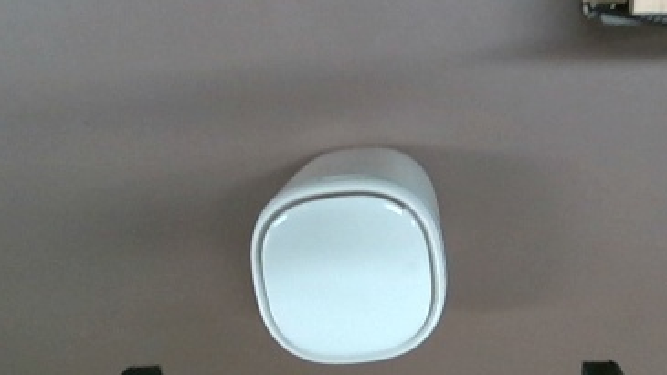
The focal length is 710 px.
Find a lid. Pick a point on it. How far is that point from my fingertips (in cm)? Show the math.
Where the fingertips would meet: pixel (380, 357), depth ≈ 15.5 cm
Lid: pixel (349, 264), depth ≈ 48.3 cm
Ahead = object depth − fingertip depth = 48.3 − 15.5 = 32.8 cm
Right of the fingertips ≈ -4.1 cm
Down from the fingertips ≈ 4.9 cm
Straight-line distance = √(ahead² + right² + down²) = √(32.8² + (-4.1)² + 4.9²) = 33.4 cm
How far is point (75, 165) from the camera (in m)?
0.618
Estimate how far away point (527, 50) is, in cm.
59.1
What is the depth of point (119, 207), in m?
0.624
